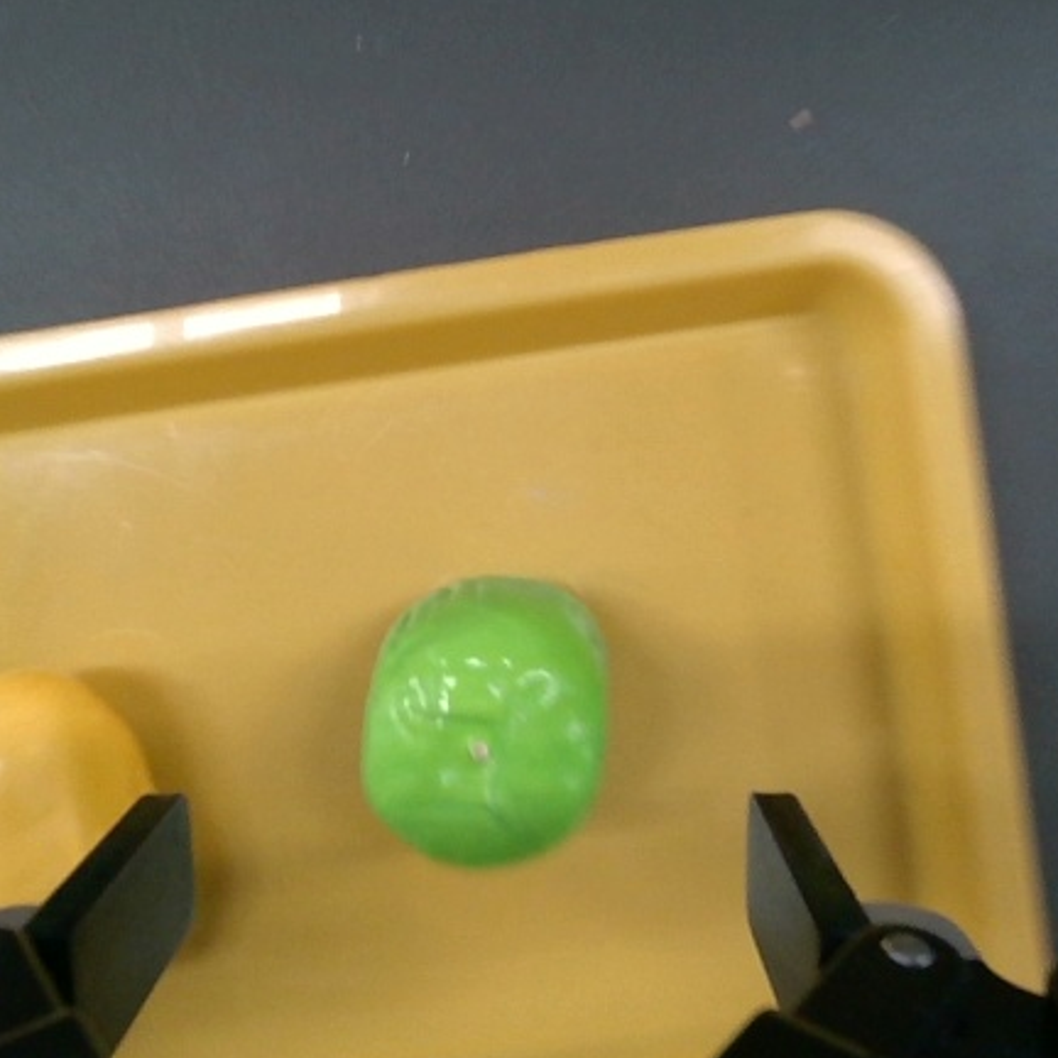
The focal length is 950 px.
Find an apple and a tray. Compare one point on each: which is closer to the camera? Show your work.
Apple: pixel (486, 718), depth ≈ 21.1 cm
Tray: pixel (753, 466), depth ≈ 28.2 cm
Comparison: 21.1 < 28.2
Closer to the camera: apple
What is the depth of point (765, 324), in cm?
28.2
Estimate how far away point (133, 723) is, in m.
0.284
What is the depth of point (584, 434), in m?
0.282
